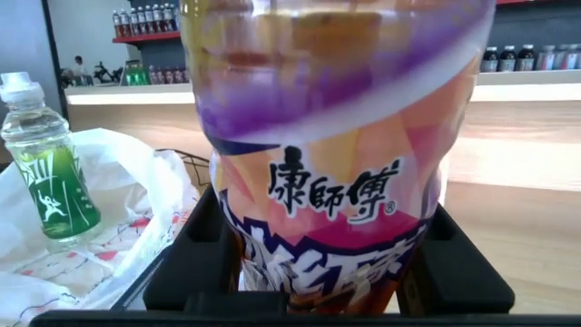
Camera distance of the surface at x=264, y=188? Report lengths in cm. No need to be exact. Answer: 7 centimeters
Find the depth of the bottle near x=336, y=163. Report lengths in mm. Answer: 59 millimeters
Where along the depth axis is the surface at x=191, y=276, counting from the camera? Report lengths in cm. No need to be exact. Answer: 7 centimeters
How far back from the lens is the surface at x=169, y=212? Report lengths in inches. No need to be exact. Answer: 15 inches
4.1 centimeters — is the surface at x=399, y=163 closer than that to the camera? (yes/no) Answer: no
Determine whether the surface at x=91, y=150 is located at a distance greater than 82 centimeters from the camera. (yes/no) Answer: no
